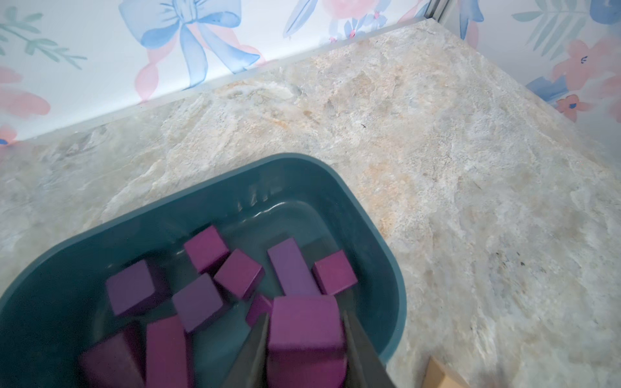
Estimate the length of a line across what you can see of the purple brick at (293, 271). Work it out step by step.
Real size ≈ 2.7 cm
Opposite edges: (278, 279), (306, 265)
Apparent size = √((306 − 278)² + (279 − 265)²) = 31 px
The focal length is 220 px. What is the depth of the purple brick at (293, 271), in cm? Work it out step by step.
Distance from the camera = focal length × real size / apparent size = 220 × 2.7 / 31 = 19.2 cm
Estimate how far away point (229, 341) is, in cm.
18.4
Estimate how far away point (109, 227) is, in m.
0.155
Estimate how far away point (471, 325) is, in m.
0.203
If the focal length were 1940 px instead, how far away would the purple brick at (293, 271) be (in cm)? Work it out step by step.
Distance from the camera = focal length × real size / apparent size = 1940 × 2.7 / 31 = 169.0 cm
